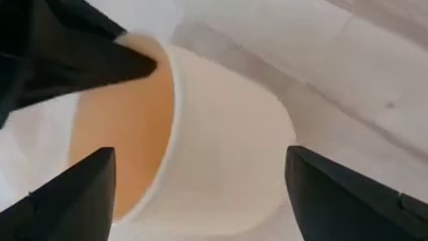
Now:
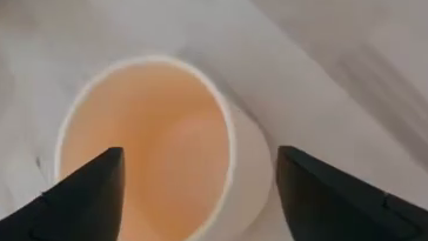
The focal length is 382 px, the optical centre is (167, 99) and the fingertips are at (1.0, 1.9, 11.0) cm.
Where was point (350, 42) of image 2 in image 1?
out of view
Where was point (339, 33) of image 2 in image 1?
out of view
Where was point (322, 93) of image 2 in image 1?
[325, 20]
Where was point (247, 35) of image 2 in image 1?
out of view
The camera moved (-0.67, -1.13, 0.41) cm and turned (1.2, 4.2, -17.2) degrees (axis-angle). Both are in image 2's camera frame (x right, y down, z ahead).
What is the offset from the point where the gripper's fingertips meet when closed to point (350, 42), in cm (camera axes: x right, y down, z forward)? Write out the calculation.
In image 1: out of view, so can't triangulate
Estimated depth ≈ 21.6 cm
Right of the camera ≈ 10.5 cm
Down from the camera ≈ -3.2 cm
From the fingertips = (right, down, depth) − fingertips = (10.5, -3.2, 21.6) − (1.0, 1.9, 11.0) = (9.5, -5.1, 10.6) cm
Between the fingers? no
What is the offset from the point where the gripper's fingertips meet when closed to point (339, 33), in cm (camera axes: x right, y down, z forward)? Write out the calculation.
In image 1: out of view, so can't triangulate
Estimated depth ≈ 22.0 cm
Right of the camera = (x − centre x) × depth ÷ focal length = (339 − 167) × 22.0 ÷ 382 = 9.9 cm
Down from the camera = (y − centre y) × depth ÷ focal length = (33 − 99) × 22.0 ÷ 382 = -3.8 cm
From the fingertips = (right, down, depth) − fingertips = (9.9, -3.8, 22.0) − (1.0, 1.9, 11.0) = (8.9, -5.7, 11.0) cm
Between the fingers? no
